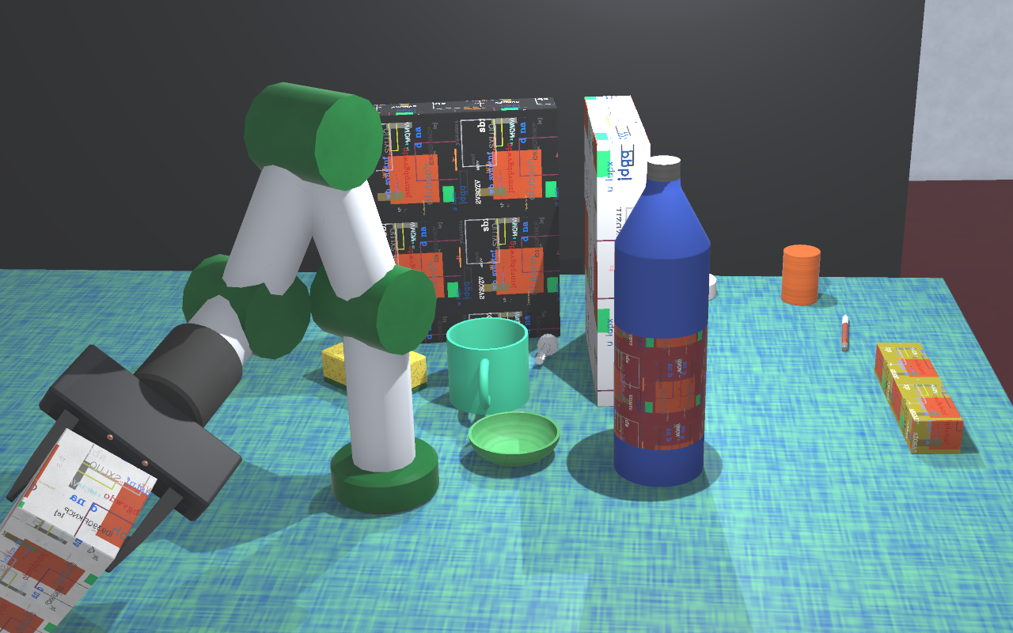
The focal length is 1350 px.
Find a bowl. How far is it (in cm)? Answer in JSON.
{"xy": [514, 437], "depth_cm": 138.1}
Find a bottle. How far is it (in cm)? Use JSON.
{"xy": [661, 334], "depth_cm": 123.0}
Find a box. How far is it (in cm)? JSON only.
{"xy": [476, 207], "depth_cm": 155.9}
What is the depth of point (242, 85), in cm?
211.4
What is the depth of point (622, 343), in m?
1.257
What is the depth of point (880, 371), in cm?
148.0
